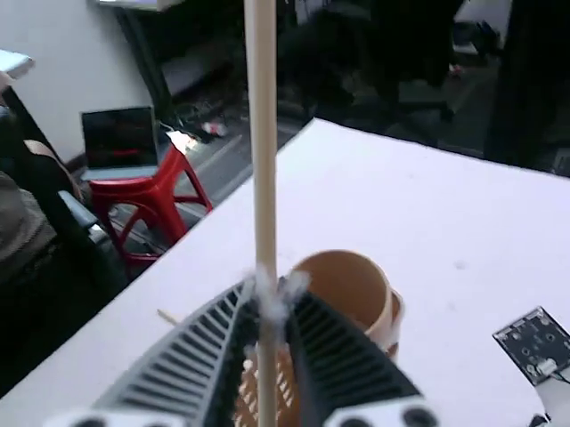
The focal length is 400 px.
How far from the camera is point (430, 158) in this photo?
0.647 m

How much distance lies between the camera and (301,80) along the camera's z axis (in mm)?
1874

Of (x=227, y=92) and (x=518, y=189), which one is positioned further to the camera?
(x=227, y=92)

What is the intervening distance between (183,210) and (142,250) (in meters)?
0.256

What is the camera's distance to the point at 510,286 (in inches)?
18.11

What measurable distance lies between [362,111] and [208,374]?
86.45 inches

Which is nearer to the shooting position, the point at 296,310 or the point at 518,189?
the point at 296,310

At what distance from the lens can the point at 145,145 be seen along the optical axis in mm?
1348

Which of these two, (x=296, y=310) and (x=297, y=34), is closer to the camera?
(x=296, y=310)

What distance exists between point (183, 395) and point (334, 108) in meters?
2.193

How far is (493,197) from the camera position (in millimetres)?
561

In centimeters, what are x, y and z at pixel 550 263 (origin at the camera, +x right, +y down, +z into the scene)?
(31.0, 5.8, 47.2)

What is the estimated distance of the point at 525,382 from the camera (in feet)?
1.265

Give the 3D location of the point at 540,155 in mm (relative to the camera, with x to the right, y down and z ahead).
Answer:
(1020, -239, 1618)

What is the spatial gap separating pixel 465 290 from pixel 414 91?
2.055 m

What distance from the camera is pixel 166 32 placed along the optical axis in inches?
85.74

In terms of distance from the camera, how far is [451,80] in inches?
92.04
